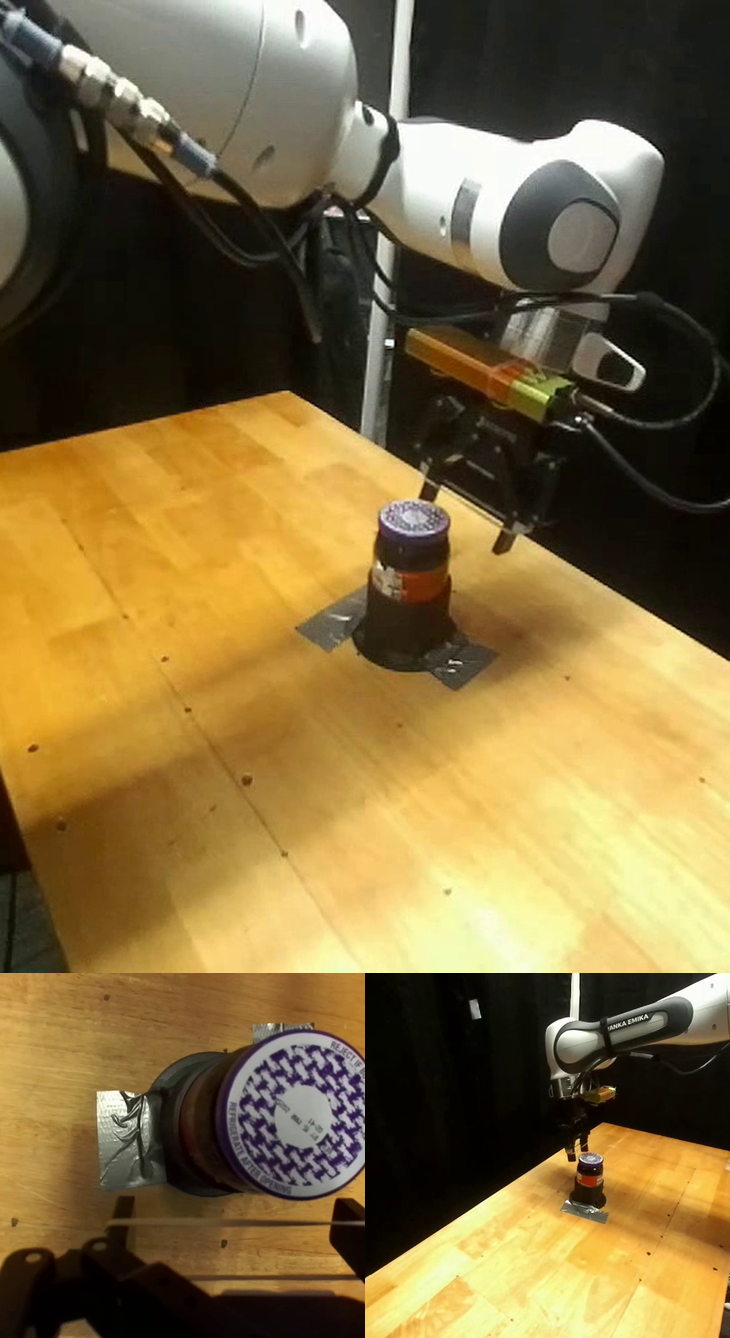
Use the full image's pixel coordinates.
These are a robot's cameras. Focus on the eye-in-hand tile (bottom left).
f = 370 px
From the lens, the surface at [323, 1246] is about 30.3 cm away.
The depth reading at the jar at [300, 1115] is 14.5 cm.
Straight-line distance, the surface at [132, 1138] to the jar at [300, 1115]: 15.0 cm.
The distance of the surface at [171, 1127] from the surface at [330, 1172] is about 9.8 cm.
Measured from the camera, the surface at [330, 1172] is 14.9 cm away.
